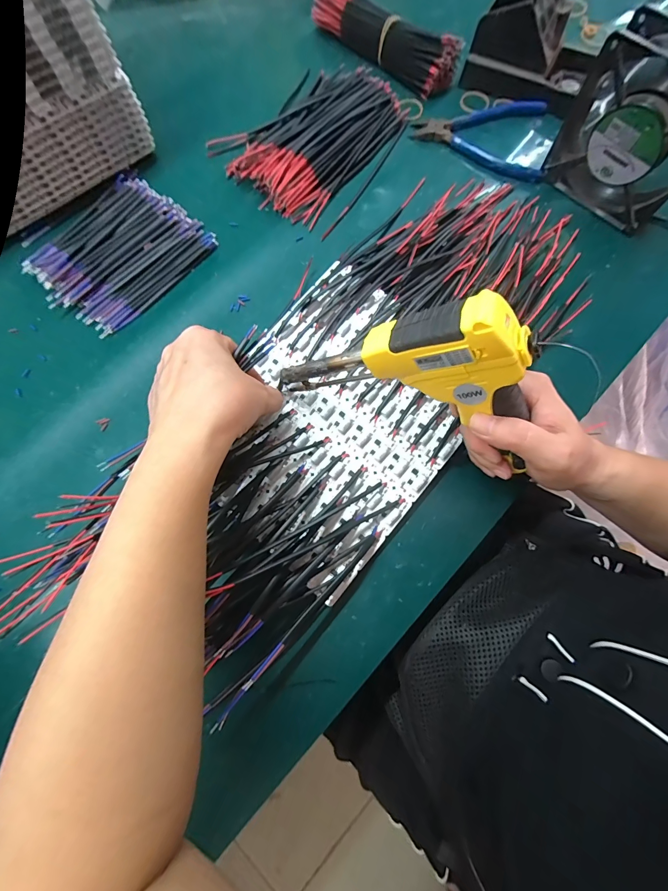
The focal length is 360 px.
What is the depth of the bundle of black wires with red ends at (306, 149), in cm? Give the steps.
Edge pixels: (380, 77), (262, 206)
Physical size across the line of sight ~ 19.6 cm
Apparent size = sqrt((380 - 262)**2 + (206 - 77)**2) = 175 px
Distance from the camera = focal length * physical size / apparent size = 360 * 19.6 / 175 = 40.3 cm
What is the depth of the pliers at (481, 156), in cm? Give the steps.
Edge pixels: (413, 127), (543, 179)
Physical size across the line of sight ~ 15.8 cm
Apparent size = sqrt((543 - 413)**2 + (179 - 127)**2) = 140 px
Distance from the camera = focal length * physical size / apparent size = 360 * 15.8 / 140 = 40.6 cm
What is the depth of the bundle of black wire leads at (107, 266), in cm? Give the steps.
Edge pixels: (52, 307), (174, 201)
Physical size across the line of sight ~ 16.5 cm
Apparent size = sqrt((174 - 52)**2 + (307 - 201)**2) = 162 px
Distance from the camera = focal length * physical size / apparent size = 360 * 16.5 / 162 = 36.7 cm
